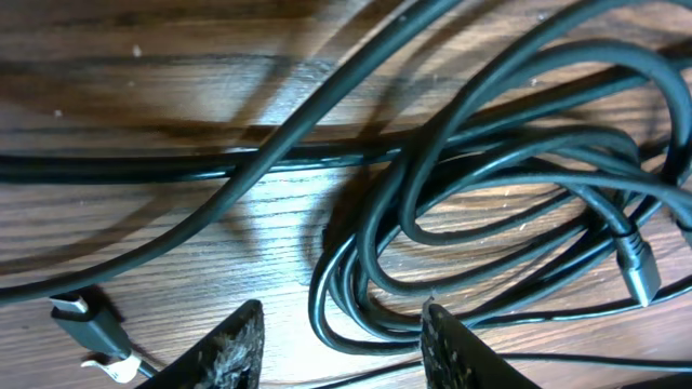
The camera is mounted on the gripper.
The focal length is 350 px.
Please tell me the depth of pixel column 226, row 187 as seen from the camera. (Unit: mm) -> 74 millimetres, roughly.
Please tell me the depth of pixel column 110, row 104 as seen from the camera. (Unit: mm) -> 63 millimetres, roughly.
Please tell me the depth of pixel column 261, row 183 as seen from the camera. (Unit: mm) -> 82 millimetres, roughly.
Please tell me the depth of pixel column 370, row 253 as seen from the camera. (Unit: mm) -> 86 millimetres, roughly.
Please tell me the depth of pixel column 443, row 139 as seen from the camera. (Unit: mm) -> 72 millimetres, roughly.
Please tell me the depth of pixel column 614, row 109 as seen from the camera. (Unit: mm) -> 87 millimetres, roughly.
